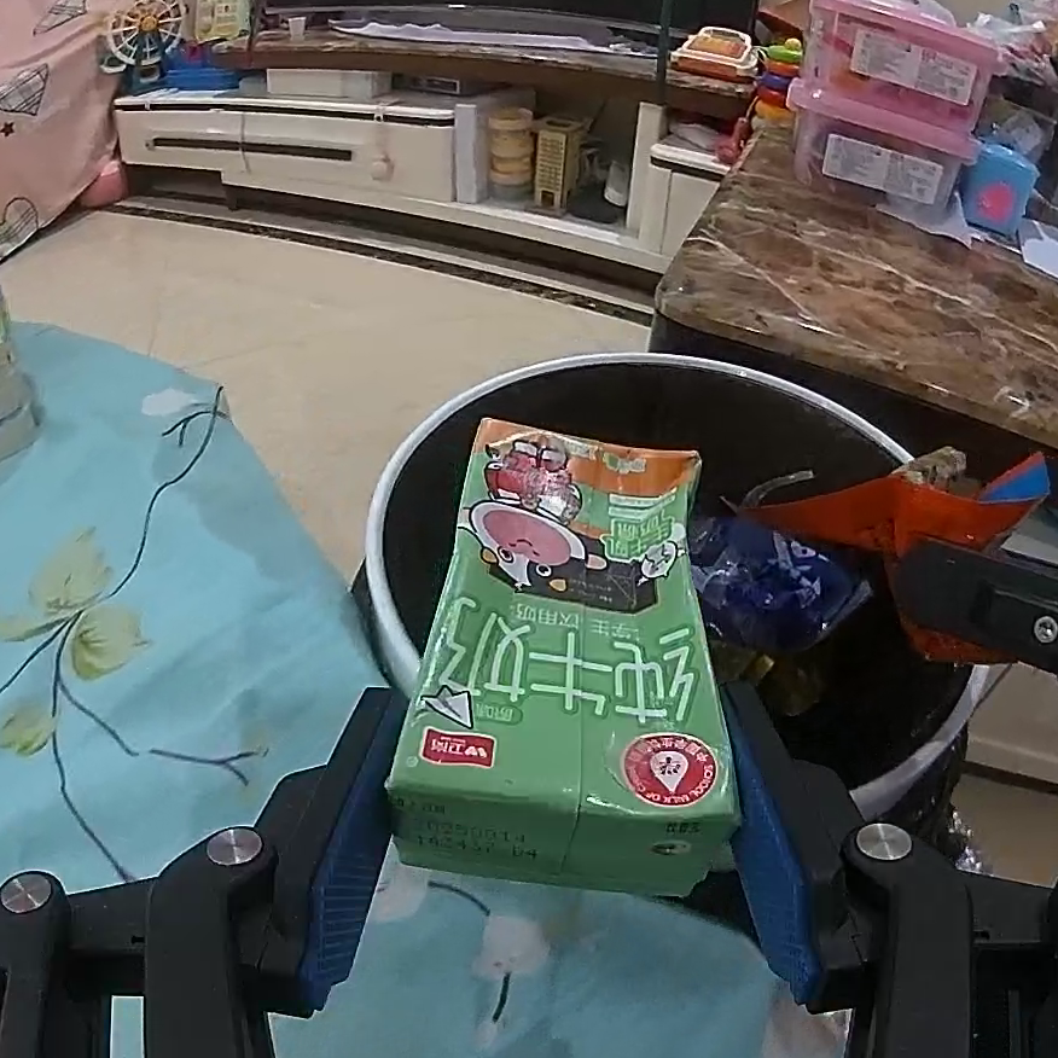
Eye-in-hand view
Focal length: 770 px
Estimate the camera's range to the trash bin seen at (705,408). 31.5 centimeters
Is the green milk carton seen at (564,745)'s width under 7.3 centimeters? yep
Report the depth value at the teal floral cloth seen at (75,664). 21.3 centimeters
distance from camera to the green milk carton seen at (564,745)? 10.0 centimeters
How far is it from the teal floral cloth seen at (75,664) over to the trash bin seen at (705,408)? 26.1 centimeters
